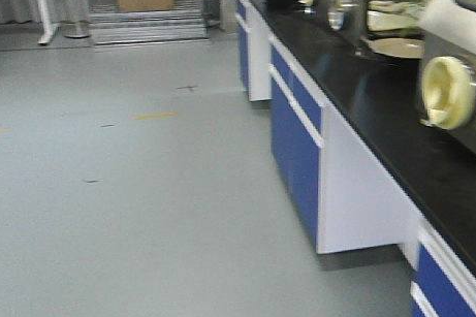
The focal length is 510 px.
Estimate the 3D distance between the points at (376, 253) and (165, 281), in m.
0.826
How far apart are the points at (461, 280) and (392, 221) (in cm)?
102.7
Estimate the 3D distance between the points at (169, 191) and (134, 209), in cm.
18.3
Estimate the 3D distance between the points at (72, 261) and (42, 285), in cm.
13.0
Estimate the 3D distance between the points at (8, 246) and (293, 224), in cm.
114.0
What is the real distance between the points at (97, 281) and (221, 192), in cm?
67.1
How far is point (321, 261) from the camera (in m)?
1.966
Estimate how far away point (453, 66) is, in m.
1.050
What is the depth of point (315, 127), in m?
1.664
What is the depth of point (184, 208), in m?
2.189
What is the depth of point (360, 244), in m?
1.944
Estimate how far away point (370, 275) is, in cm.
193.0
